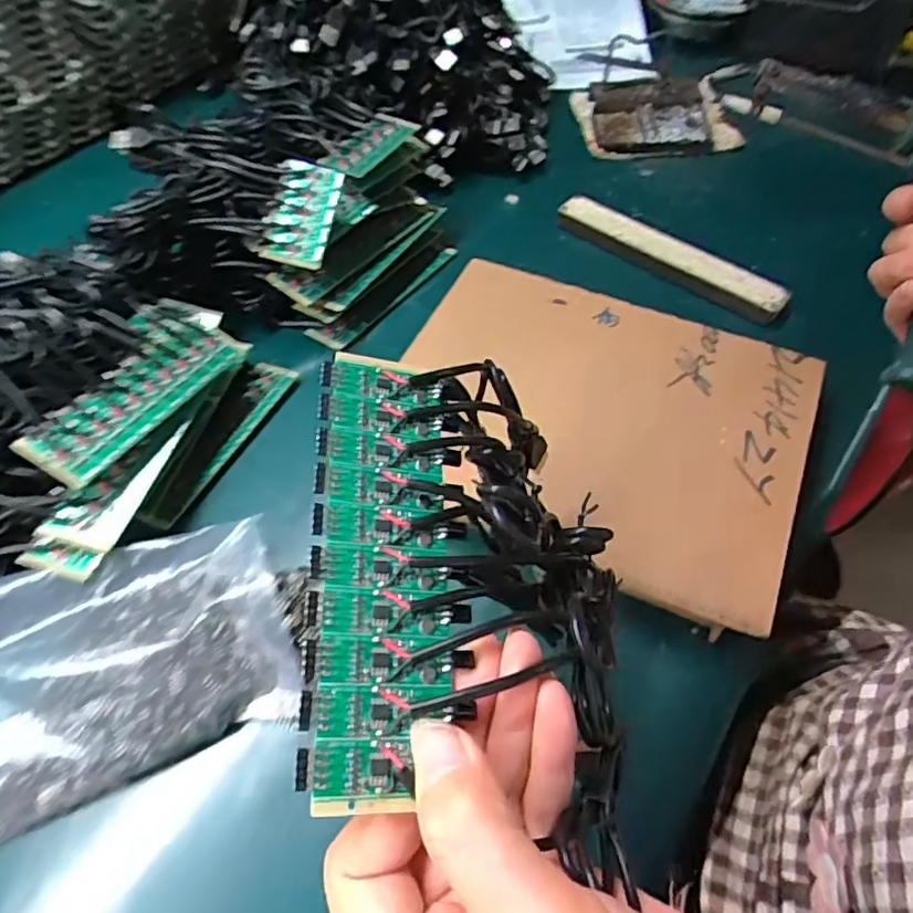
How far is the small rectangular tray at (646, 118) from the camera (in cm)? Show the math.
Edge pixels: (569, 98), (745, 142)
True size ≈ 18.4 cm
Size in the image = √((745 − 569)² + (142 − 98)²) = 181 px
Focal length ≈ 640 px
Depth = focal length × true size ÷ size in the image = 640 × 18.4 ÷ 181 = 65.1 cm
